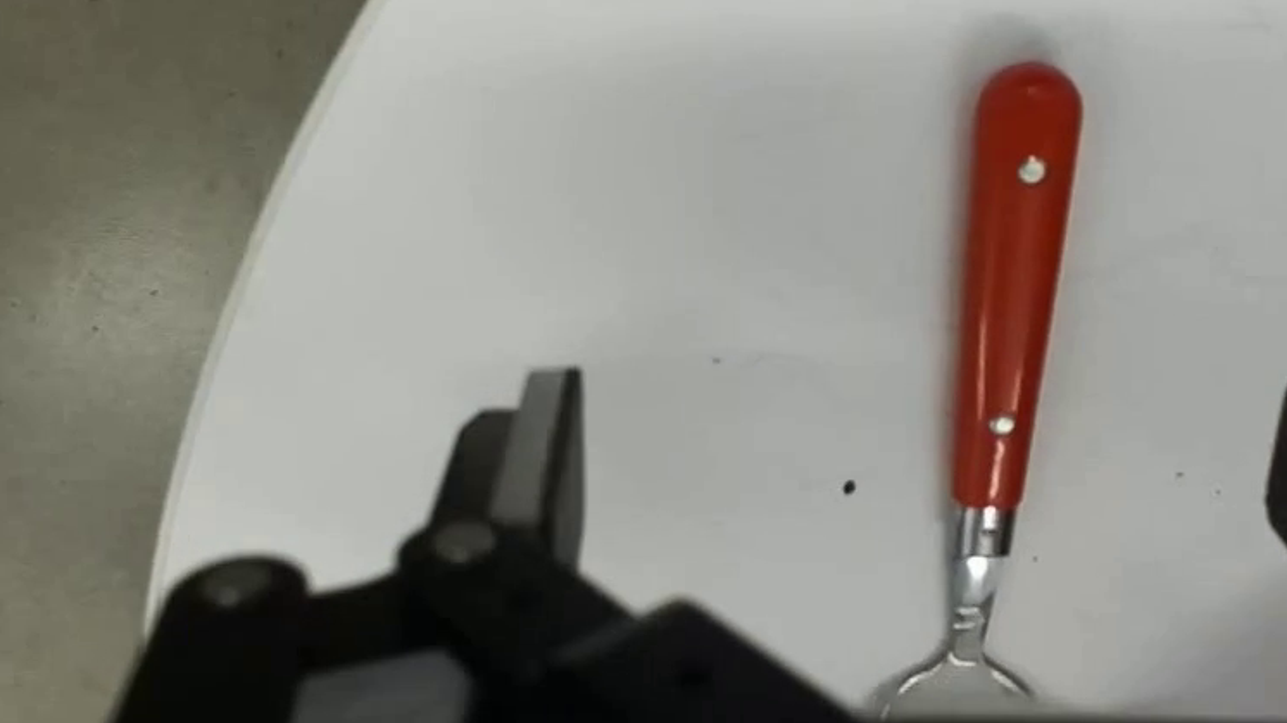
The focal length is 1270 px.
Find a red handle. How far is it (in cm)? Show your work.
Location: (1025, 106)
Opposite edges: (963, 280), (1054, 290)
Size in the image = sqrt((1054 - 963)**2 + (290 - 280)**2) = 92 px
Physical size ~ 1.6 cm
Depth = focal length * physical size / size in the image = 1270 * 1.6 / 92 = 22.1 cm
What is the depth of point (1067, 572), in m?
0.257
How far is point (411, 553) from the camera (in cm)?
11.4
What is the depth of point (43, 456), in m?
1.110
